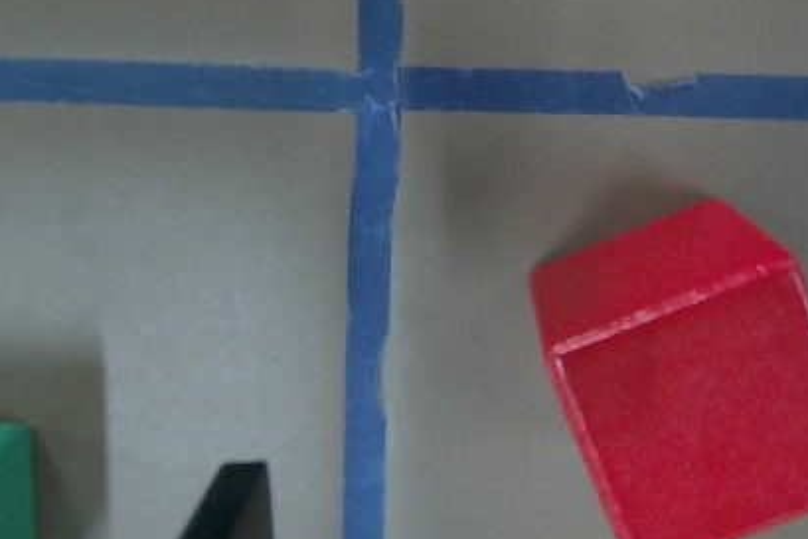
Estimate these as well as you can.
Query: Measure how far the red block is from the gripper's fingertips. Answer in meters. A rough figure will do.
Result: Approximately 0.03 m.
